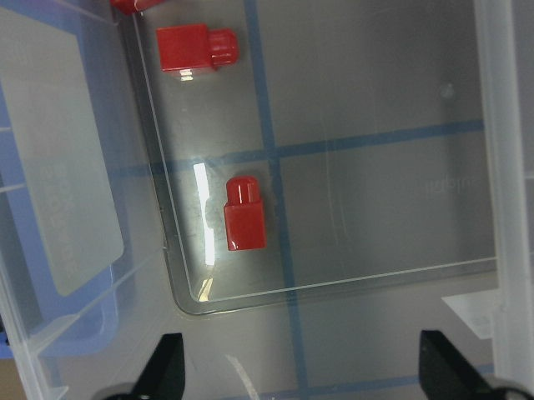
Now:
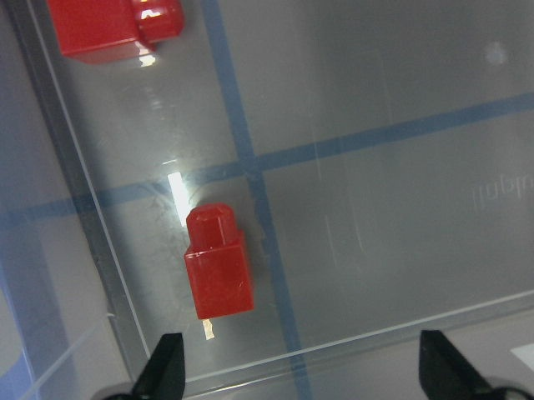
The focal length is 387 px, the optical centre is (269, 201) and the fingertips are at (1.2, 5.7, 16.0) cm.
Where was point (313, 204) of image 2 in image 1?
[313, 184]
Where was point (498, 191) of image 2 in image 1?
[444, 186]
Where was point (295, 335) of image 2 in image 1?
[291, 275]
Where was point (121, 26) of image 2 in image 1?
[199, 55]
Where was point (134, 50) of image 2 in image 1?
[205, 71]
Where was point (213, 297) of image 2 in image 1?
[240, 235]
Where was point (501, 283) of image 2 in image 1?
[442, 253]
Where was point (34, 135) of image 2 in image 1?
[130, 119]
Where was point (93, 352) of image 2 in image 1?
[149, 274]
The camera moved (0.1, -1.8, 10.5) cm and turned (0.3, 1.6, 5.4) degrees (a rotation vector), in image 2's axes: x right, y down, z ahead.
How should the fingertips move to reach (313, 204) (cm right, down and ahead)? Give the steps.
Match in image 1: (313, 184)
Lens distortion: small
Corrected for the turn = (313, 184) rotated by (-0.3, -1.6, -5.4) degrees = (300, 183)
Parallax in y = 183 - 204 = -21 px
Pixels from centre = 183 - 201 = -18 px
Depth = (focal length · move down - pixels from centre · move ahead) / parallax = (387 · (-1.8) - (-18) · 10.5) / (-21) = (-696.6 - (-189)) / (-21) = -507.6 / (-21) = 24.2 cm
Right of the camera = (x - centre x) · depth / focal length = (313 - 269) · 24.2 / 387 = 2.8 cm
Down from the camera = (y - centre y) · depth / focal length = (204 - 201) · 24.2 / 387 = 0.2 cm
Offset = (right, down, depth) - fingertips = (2.8, 0.2, 24.2) - (1.2, 5.7, 16.0) = (1.6, -5.5, 8.2) cm
Is that point where the fingertips would close? no
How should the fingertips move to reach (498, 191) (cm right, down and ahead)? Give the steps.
Match in image 1: (444, 186)
Lens distortion: small
Corrected for the turn = (444, 186) rotated by (-0.3, -1.6, -5.4) degrees = (429, 173)
Parallax in x = 429 - 498 = -69 px
Pixels from centre = 429 - 269 = 160 px
Depth = (focal length · move right - pixels from centre · move ahead) / parallax = (387 · 0.1 - 160 · 10.5) / (-69) = (38.7 - 1680) / (-69) = -1641.3 / (-69) = 23.8 cm
Right of the camera = (x - centre x) · depth / focal length = (498 - 269) · 23.8 / 387 = 14.1 cm
Down from the camera = (y - centre y) · depth / focal length = (191 - 201) · 23.8 / 387 = -0.6 cm
Offset = (right, down, depth) - fingertips = (14.1, -0.6, 23.8) - (1.2, 5.7, 16.0) = (12.9, -6.3, 7.8) cm
Is that point where the fingertips would close? no
